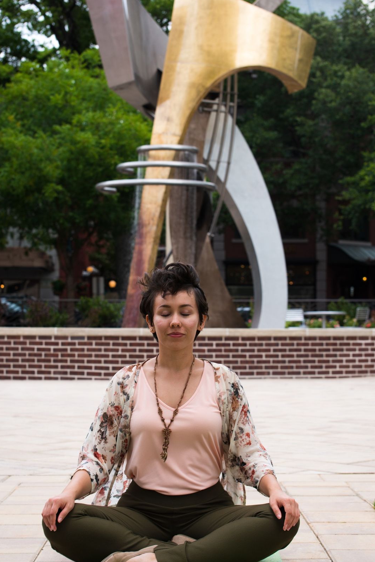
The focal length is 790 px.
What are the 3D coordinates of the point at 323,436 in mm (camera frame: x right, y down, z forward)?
(1277, 1456, 7366)

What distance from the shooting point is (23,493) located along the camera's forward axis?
5103 mm

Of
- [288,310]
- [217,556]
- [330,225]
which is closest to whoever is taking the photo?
[217,556]

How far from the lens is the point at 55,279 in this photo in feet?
132

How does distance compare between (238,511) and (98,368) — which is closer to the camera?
(238,511)

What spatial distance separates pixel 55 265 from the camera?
40.5m

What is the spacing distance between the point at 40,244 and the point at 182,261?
1046 inches

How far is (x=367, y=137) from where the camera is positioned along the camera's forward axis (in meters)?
32.7

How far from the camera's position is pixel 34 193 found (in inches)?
982

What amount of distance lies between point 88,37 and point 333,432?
2867 centimetres

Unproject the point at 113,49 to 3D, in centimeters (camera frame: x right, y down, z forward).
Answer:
(-129, -405, 1376)

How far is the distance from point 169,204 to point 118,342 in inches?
151

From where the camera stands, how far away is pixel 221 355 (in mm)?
12571

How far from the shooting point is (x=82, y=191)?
2621 centimetres

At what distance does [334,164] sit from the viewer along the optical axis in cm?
3335

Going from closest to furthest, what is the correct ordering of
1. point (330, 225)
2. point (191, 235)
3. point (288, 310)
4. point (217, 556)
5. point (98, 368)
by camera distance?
point (217, 556), point (98, 368), point (191, 235), point (288, 310), point (330, 225)

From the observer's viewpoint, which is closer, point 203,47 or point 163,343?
point 163,343

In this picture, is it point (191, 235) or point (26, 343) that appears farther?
point (191, 235)

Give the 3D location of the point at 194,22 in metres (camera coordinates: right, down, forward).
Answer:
(0.12, -4.59, 14.01)

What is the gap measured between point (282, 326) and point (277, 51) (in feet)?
18.2

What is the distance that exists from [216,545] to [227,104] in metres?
12.9

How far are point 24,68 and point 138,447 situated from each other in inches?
1004

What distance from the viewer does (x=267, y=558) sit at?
144 inches
